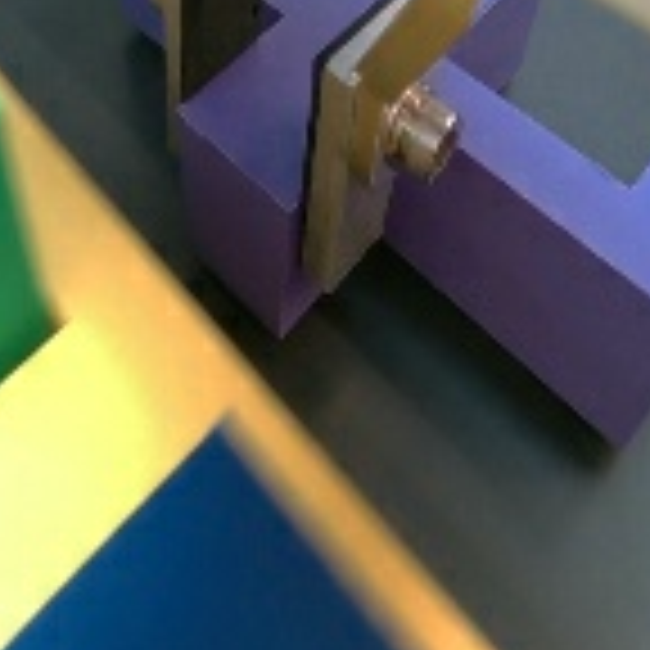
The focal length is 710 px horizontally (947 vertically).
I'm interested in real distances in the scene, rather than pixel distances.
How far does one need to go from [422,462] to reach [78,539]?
8.7 centimetres

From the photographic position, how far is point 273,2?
159mm

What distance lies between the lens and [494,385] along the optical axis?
0.16m

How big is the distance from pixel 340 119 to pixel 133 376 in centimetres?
4.6

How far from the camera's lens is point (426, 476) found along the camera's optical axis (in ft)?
0.48

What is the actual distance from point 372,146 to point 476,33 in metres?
0.07

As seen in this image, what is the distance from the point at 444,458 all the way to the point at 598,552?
31 mm

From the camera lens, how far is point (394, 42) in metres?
0.11

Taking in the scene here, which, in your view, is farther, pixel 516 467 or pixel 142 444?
pixel 516 467

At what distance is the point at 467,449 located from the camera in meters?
0.15

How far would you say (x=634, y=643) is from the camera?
13.8cm

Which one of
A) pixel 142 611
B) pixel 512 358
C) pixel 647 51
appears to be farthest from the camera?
pixel 647 51

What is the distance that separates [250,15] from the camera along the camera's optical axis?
0.481ft

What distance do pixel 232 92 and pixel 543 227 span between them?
0.206 feet

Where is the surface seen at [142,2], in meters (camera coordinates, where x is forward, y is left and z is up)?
(0.187, 0.050, 0.066)

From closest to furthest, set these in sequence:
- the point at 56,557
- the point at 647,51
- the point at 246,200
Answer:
the point at 56,557
the point at 246,200
the point at 647,51

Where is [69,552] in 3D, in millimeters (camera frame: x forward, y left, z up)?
(75, 28, -19)

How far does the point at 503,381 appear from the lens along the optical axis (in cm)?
16.1

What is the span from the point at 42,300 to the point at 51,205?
0.050 feet

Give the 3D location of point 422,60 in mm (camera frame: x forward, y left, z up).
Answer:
(103, -14, 28)

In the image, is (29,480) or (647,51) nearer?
(29,480)

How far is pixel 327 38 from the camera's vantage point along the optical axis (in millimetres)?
153
